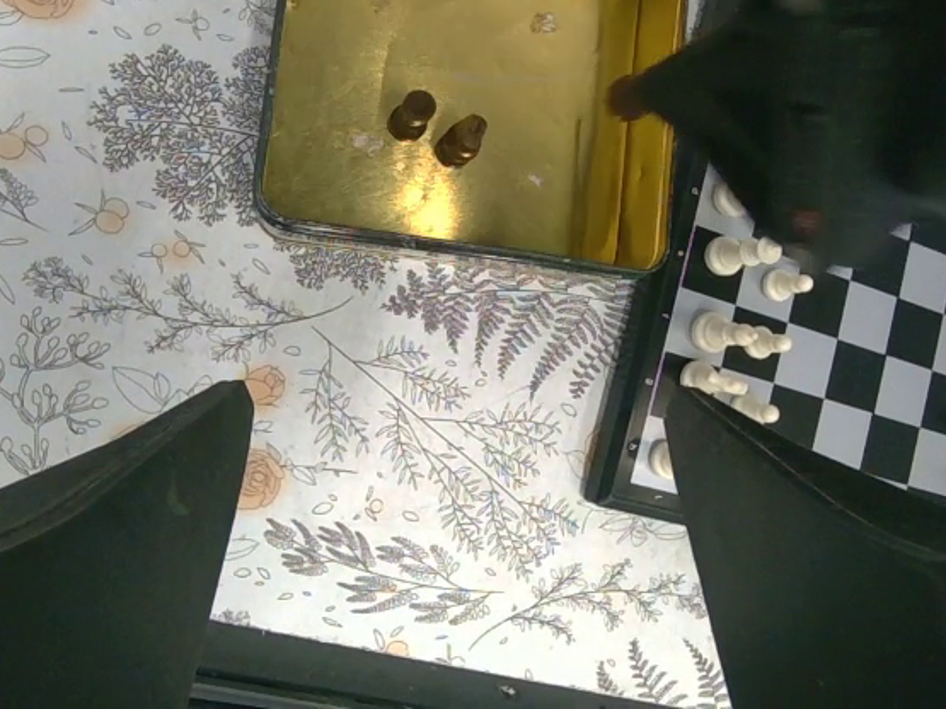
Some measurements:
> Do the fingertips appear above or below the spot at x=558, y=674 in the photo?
The fingertips appear above the spot at x=558, y=674 in the photo.
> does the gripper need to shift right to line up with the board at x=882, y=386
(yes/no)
Yes.
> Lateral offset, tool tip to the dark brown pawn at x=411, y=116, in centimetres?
2.3 centimetres left, roughly.
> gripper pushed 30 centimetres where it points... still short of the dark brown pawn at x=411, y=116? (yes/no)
No.
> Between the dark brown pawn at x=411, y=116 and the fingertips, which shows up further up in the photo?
The dark brown pawn at x=411, y=116 is further up in the photo.
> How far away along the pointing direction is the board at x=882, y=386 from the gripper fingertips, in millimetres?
133 millimetres more.
